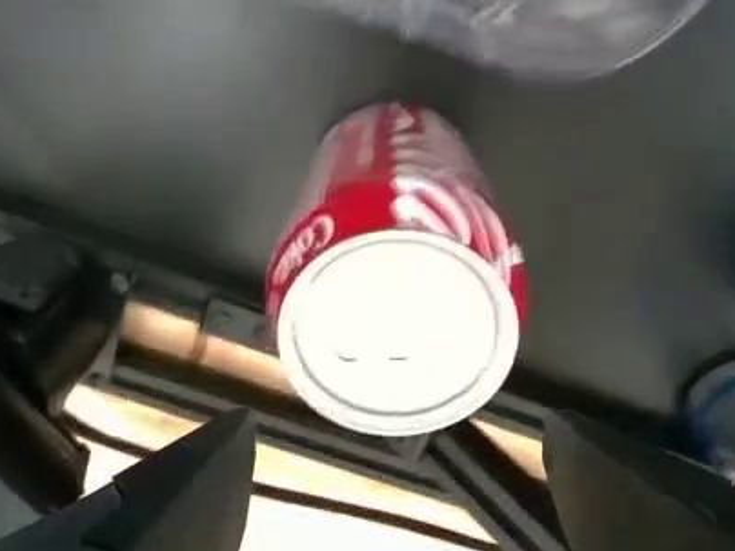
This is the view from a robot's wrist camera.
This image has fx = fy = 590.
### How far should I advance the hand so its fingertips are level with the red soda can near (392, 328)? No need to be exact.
4 cm

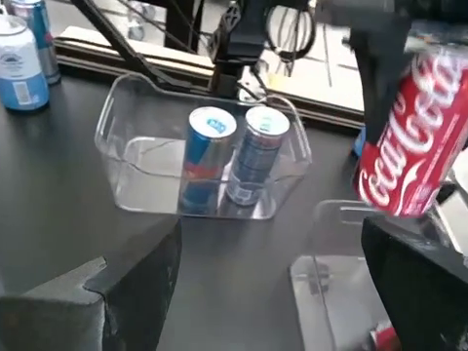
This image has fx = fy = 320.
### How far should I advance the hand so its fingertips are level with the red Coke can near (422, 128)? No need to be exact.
11 cm

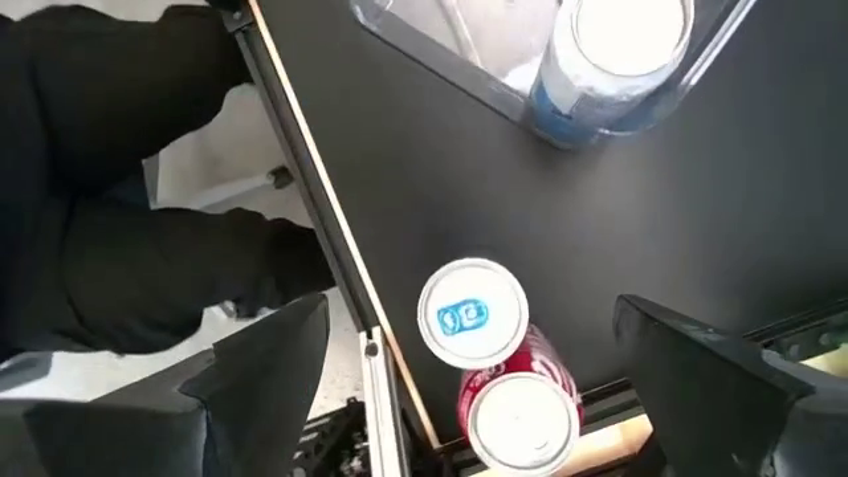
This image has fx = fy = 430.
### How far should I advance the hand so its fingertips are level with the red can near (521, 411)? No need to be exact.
7 cm

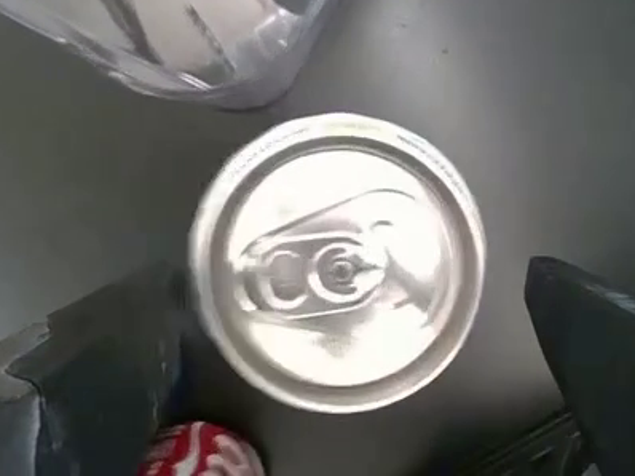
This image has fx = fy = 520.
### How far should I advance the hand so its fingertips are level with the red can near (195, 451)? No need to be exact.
5 cm

